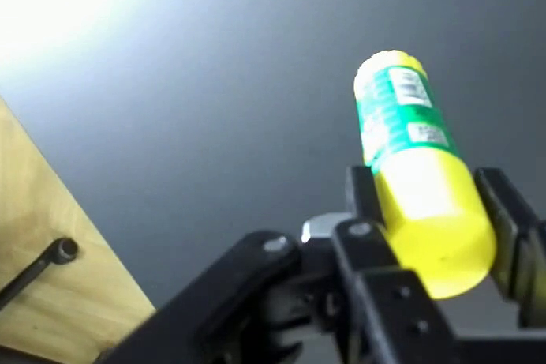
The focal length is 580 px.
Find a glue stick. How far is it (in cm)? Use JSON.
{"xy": [442, 239], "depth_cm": 14.3}
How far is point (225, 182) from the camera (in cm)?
36.2
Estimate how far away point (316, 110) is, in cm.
33.0
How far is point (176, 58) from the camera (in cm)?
32.6
